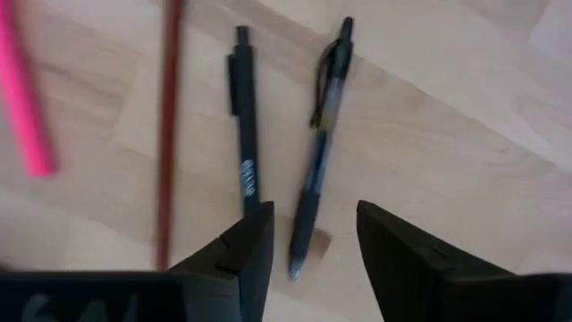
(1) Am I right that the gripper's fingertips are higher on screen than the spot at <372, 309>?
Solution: yes
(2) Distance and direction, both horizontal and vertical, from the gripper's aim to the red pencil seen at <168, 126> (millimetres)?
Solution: left 70 millimetres, up 21 millimetres
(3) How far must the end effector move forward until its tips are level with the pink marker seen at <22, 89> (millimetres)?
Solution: about 44 millimetres
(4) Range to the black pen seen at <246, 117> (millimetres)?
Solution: about 142 millimetres
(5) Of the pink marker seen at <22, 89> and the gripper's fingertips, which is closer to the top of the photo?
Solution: the pink marker seen at <22, 89>
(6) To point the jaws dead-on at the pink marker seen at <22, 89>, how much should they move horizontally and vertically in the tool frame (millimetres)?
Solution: left 136 millimetres, up 40 millimetres
